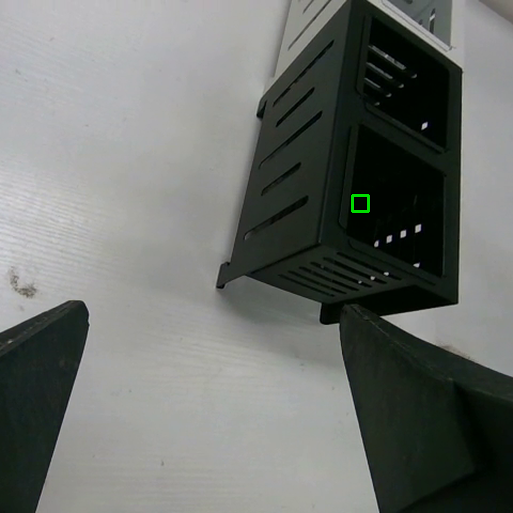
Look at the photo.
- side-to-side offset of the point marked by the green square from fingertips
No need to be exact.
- right: 4 inches
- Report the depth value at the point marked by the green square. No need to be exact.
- about 13 inches
